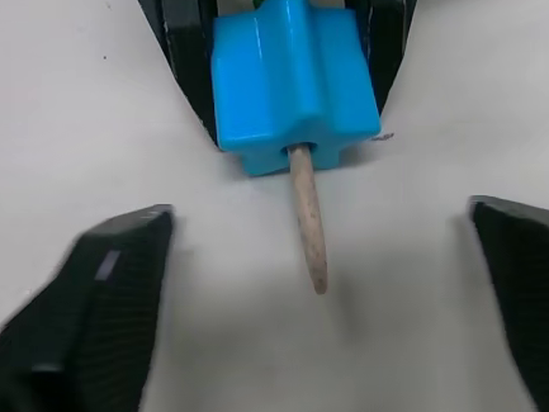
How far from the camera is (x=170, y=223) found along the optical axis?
0.103 metres

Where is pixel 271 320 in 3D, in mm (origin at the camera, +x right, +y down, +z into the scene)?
(-1, 24, 107)

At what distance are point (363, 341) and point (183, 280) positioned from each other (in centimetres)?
4.0

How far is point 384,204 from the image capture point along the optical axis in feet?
0.365

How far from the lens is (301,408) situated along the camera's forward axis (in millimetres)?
104

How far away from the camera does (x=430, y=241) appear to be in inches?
4.29

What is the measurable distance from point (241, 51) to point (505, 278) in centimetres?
6.6

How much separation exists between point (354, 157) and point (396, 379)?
0.048 m

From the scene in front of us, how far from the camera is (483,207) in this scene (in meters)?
0.098

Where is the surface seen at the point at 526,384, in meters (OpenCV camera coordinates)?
(0.042, 0.030, 0.084)

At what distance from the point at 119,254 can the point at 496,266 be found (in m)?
0.068

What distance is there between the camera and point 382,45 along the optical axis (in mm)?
101

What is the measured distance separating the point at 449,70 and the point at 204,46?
0.061 m

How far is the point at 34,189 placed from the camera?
4.39 inches

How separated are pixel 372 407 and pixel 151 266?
0.177 feet

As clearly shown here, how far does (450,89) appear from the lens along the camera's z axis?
0.118 meters

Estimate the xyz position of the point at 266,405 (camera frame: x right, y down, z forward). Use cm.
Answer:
(-0.2, 4.1, 10.4)

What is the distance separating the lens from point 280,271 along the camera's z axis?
10.9 cm
